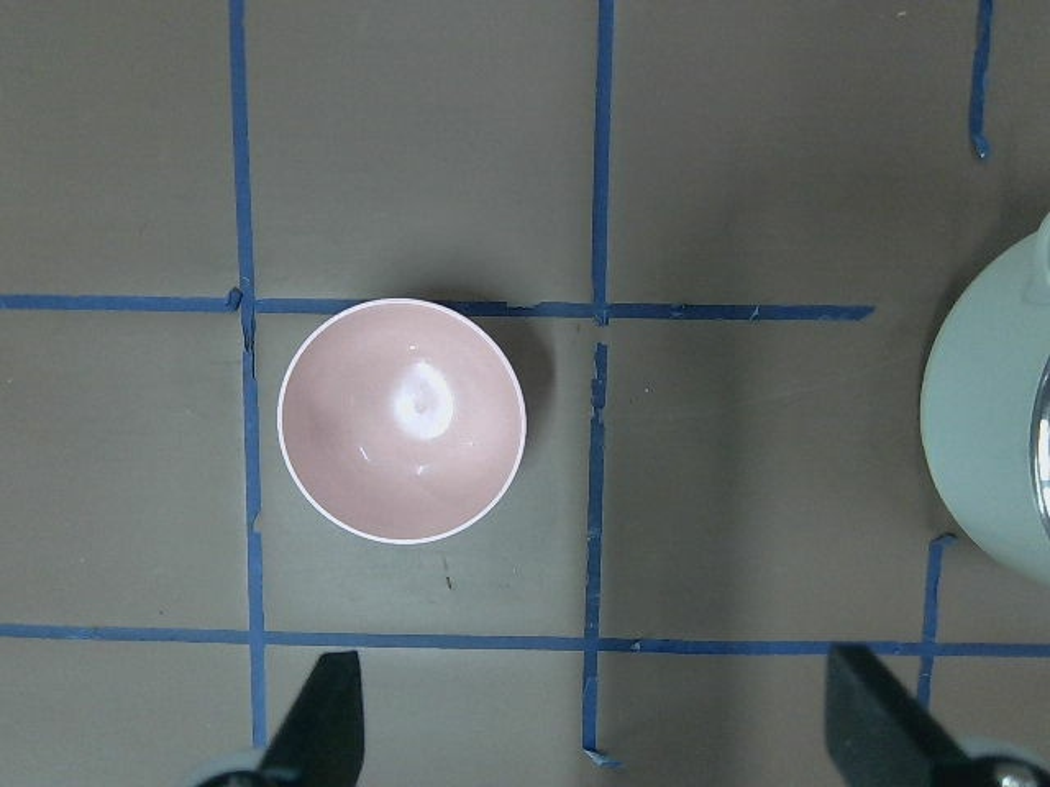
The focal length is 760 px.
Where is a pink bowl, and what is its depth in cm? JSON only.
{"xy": [399, 405], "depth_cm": 51.9}
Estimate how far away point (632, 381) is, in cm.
52.1
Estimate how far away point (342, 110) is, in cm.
50.1
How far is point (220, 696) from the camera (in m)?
0.55
